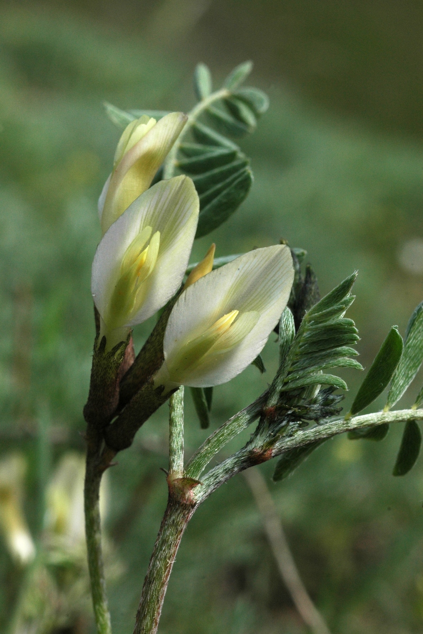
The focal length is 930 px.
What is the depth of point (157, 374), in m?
0.104
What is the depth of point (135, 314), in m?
0.103
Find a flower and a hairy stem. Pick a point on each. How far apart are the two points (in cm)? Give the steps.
Flower: pixel (143, 257), depth ≈ 10.1 cm
Hairy stem: pixel (176, 434), depth ≈ 10.2 cm
Offset across the image ≈ 2.0 cm
Depth offset = 10.2 - 10.1 = 0.1 cm
Distance = √(offset across the image² + depth offset²) = √(2.0² + 0.1²) = 2.0 cm
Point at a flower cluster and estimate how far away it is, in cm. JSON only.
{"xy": [162, 263], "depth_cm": 10.1}
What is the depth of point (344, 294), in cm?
10.2
